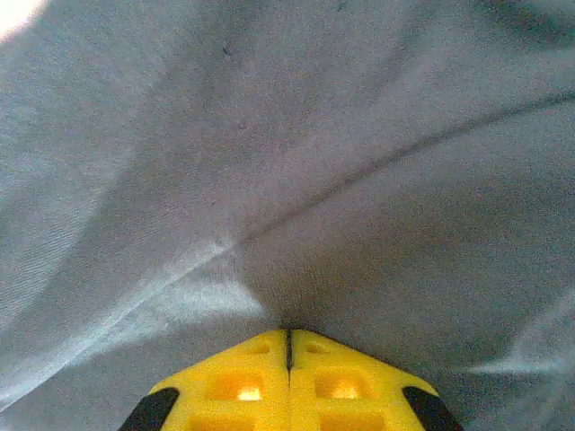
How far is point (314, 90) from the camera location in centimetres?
9.0

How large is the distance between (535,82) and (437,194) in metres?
0.03

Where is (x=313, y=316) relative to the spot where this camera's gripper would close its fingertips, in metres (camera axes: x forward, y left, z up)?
(0.011, -0.007, 0.006)

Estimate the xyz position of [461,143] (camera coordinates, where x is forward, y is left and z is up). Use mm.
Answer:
(87, -44, 18)

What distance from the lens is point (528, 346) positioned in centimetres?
9.7

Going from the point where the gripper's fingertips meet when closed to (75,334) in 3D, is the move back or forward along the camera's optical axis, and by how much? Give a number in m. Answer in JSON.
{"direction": "forward", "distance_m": 0.030}

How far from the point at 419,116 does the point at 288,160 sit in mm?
35

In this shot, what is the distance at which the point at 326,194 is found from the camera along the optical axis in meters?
0.10

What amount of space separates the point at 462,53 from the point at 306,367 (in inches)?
3.11

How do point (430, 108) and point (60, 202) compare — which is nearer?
point (430, 108)

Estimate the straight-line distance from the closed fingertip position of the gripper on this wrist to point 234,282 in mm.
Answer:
27

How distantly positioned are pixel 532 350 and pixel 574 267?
26mm

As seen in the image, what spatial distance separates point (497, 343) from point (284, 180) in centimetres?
7.5

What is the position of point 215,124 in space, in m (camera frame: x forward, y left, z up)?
(0.097, 0.019, 0.025)

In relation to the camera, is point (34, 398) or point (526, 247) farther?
point (34, 398)

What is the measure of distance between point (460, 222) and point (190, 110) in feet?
0.26

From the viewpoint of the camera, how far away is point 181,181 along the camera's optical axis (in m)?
0.10

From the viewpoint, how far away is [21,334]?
0.404ft

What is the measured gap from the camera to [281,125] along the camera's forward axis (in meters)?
0.09

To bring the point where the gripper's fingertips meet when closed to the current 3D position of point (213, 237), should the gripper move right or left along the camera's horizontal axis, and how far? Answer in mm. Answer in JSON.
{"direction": "left", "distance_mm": 22}

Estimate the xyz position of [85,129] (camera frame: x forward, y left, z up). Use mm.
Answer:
(104, 59, 26)

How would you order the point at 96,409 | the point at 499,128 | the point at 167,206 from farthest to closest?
the point at 96,409
the point at 167,206
the point at 499,128

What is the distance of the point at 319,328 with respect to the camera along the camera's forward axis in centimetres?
10.4

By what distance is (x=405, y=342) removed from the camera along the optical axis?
101mm

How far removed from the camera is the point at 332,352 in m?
0.08

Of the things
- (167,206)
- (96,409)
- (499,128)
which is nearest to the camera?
(499,128)
